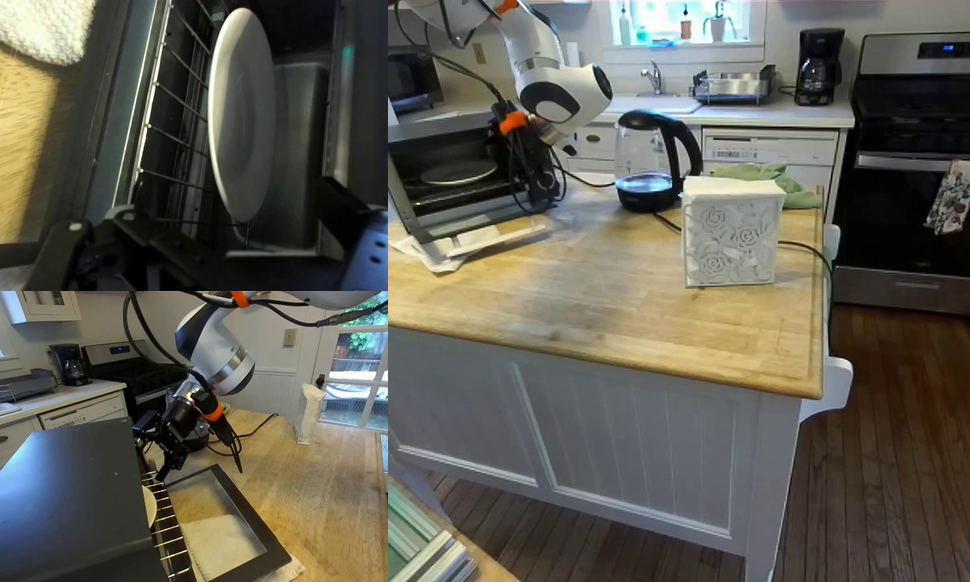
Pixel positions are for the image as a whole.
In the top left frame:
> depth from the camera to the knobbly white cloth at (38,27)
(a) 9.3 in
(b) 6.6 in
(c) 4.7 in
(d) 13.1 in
b
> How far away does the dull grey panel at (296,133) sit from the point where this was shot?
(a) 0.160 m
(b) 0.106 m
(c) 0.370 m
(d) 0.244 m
c
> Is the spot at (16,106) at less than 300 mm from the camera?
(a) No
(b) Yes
b
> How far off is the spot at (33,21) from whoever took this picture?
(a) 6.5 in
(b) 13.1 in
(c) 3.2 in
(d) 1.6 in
a
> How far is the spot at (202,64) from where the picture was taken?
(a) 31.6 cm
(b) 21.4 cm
a
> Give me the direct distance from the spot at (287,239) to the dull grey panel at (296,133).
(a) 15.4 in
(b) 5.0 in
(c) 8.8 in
b
